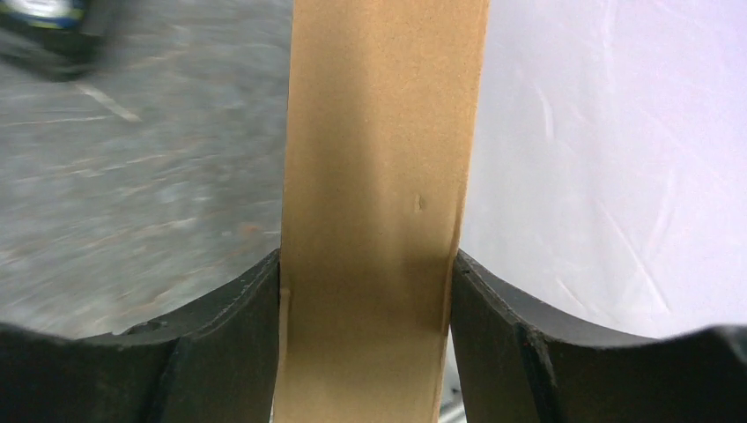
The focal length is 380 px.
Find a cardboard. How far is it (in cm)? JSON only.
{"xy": [388, 55], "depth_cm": 11.2}
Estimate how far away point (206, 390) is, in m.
0.072
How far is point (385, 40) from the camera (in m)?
0.111
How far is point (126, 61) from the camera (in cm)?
32.1
